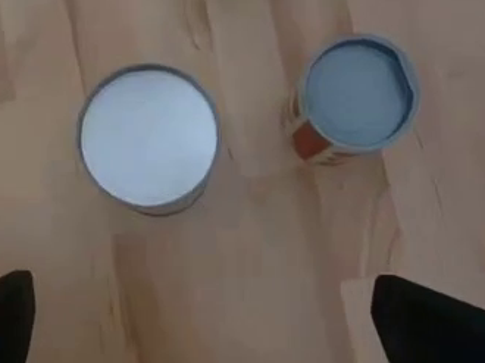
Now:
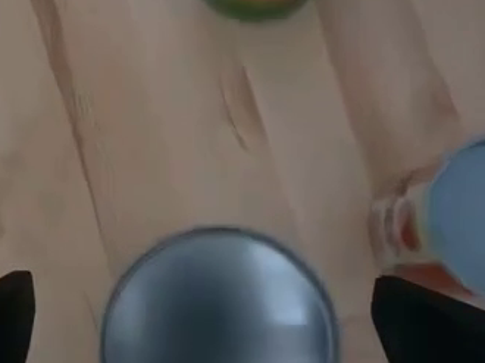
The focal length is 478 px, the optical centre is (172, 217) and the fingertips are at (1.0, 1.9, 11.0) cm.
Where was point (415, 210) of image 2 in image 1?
[299, 90]
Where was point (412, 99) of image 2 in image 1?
[321, 22]
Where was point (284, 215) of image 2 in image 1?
[221, 99]
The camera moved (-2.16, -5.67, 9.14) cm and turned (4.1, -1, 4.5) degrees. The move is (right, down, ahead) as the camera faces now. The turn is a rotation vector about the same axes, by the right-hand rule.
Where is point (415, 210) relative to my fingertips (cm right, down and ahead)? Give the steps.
Match in image 1: (299, 90)
Lens distortion: small
Without the rotation = (299, 90) rotated by (-4.1, 1, -4.5) degrees = (297, 116)
Disparity in x = 297 − 415 = -118 px
Pixels from centre = 297 − 172 = 125 px
Depth = (focal length × move right − pixels from centre × move ahead) ÷ disparity = (478 × (-2.16) − 125 × 9.14) ÷ (-118) = (-1032.48 − 1142.5) ÷ (-118) = -2174.98 ÷ (-118) = 18.4 cm
Right of the camera = (x − centre x) × depth ÷ focal length = (415 − 172) × 18.4 ÷ 478 = 9.4 cm
Down from the camera = (y − centre y) × depth ÷ focal length = (210 − 217) × 18.4 ÷ 478 = -0.3 cm
From the fingertips = (right, down, depth) − fingertips = (9.4, -0.3, 18.4) − (1.0, 1.9, 11.0) = (8.4, -2.2, 7.4) cm
Between the fingers? no
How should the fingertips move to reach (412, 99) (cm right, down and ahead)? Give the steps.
Match in image 1: (321, 22)
Lens distortion: small
Without the rotation = (321, 22) rotated by (-4.1, 1, -4.5) degrees = (312, 49)
Disparity in x = 312 − 412 = -100 px
Pixels from centre = 312 − 172 = 140 px
Depth = (focal length × move right − pixels from centre × move ahead) ÷ disparity = (478 × (-2.16) − 140 × 9.14) ÷ (-100) = (-1032.48 − 1279.6) ÷ (-100) = -2312.08 ÷ (-100) = 23.1 cm
Right of the camera = (x − centre x) × depth ÷ focal length = (412 − 172) × 23.1 ÷ 478 = 11.6 cm
Down from the camera = (y − centre y) × depth ÷ focal length = (99 − 217) × 23.1 ÷ 478 = -5.7 cm
From the fingertips = (right, down, depth) − fingertips = (11.6, -5.7, 23.1) − (1.0, 1.9, 11.0) = (10.6, -7.6, 12.1) cm
Between the fingers? no
